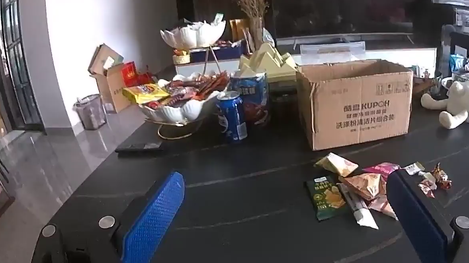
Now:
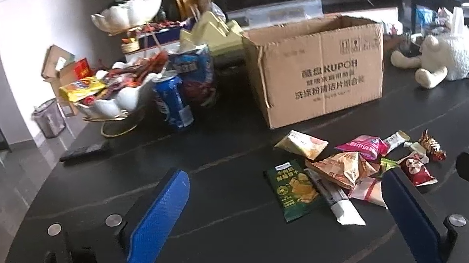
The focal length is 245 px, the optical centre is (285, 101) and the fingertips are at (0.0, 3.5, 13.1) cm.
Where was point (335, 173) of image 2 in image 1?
[360, 187]
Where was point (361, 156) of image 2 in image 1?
[382, 177]
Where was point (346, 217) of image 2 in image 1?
[364, 221]
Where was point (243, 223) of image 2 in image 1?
[283, 218]
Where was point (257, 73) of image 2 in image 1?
[307, 104]
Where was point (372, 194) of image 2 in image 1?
[386, 207]
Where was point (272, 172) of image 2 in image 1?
[311, 183]
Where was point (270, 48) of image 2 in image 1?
[321, 85]
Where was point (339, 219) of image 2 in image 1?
[359, 221]
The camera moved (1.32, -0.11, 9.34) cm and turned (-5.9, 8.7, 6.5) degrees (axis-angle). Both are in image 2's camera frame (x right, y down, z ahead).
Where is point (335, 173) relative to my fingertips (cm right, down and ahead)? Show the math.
In image 1: (360, 187)
Lens distortion: too large to triangulate
Estimated depth: about 26.8 cm
Right of the camera: about 5.8 cm
Down from the camera: about 8.3 cm
Offset = (right, down, depth) - fingertips = (5.8, 8.3, 26.8) - (0.0, 3.5, 13.1) = (5.8, 4.8, 13.7) cm
Between the fingers? no
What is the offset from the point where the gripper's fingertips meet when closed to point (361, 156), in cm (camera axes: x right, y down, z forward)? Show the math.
In image 1: (382, 177)
Lens distortion: too large to triangulate
Estimated depth: about 29.6 cm
Right of the camera: about 9.7 cm
Down from the camera: about 7.0 cm
Offset = (right, down, depth) - fingertips = (9.7, 7.0, 29.6) - (0.0, 3.5, 13.1) = (9.7, 3.5, 16.5) cm
Between the fingers? no
